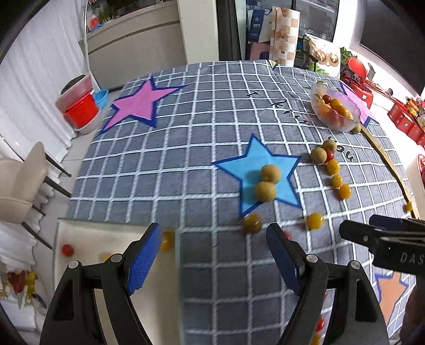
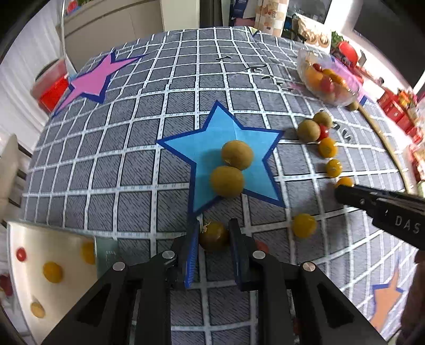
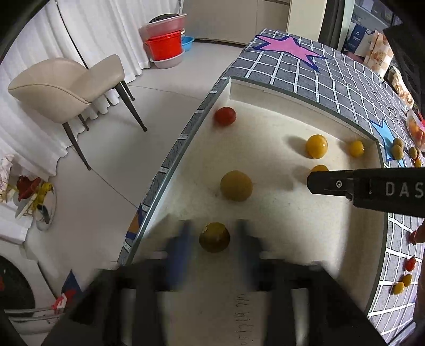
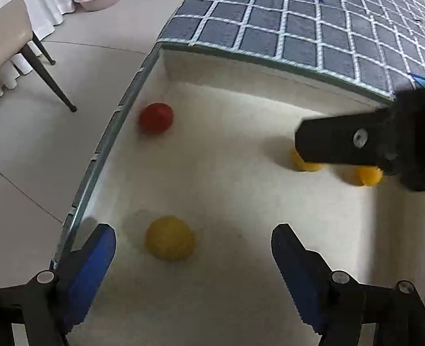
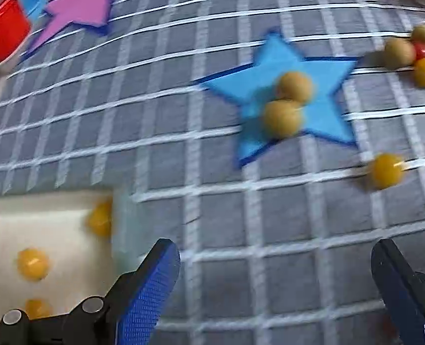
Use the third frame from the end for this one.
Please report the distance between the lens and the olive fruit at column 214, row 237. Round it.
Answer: 4in
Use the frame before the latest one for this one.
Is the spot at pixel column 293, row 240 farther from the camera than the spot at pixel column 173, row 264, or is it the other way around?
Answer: the spot at pixel column 173, row 264
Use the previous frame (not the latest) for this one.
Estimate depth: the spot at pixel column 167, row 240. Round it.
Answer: 5in
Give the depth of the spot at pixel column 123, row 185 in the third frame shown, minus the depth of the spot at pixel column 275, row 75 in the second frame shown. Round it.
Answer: 22in
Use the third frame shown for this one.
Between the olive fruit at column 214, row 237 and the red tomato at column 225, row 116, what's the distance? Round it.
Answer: 5in
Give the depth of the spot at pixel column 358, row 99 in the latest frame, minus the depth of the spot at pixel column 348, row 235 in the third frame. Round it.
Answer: 3in
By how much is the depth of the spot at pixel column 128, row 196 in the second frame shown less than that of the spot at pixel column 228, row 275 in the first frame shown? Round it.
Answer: 1in
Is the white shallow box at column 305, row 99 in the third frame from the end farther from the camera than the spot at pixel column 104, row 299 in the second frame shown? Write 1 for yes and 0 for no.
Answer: 1
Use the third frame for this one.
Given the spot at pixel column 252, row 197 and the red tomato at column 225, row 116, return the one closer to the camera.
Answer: the spot at pixel column 252, row 197
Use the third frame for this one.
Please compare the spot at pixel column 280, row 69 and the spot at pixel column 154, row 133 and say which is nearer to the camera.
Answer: the spot at pixel column 280, row 69
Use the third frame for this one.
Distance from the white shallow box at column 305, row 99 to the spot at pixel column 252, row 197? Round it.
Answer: 5in
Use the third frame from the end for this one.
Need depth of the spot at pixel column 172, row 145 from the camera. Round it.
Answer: 33in
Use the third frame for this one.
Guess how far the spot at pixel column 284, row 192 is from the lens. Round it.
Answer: 5in
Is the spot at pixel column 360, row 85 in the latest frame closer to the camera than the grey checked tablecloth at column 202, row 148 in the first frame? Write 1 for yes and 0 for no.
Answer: 1
